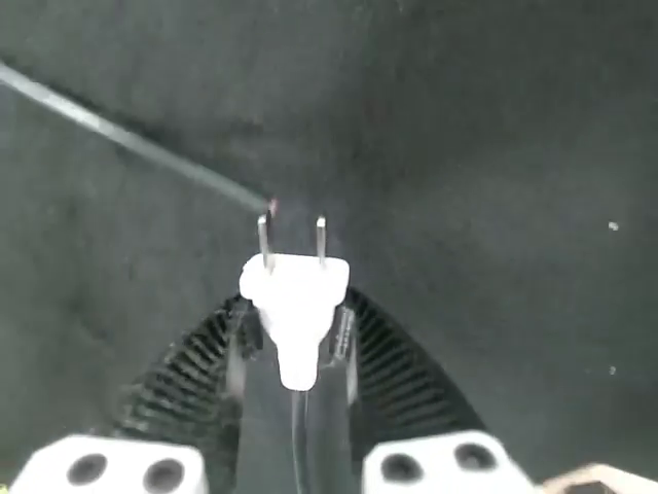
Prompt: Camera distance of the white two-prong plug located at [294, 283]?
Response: The white two-prong plug located at [294, 283] sits about 116 mm away.

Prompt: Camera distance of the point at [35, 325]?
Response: The point at [35, 325] sits about 189 mm away.

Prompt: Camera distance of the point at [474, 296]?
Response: The point at [474, 296] sits about 166 mm away.

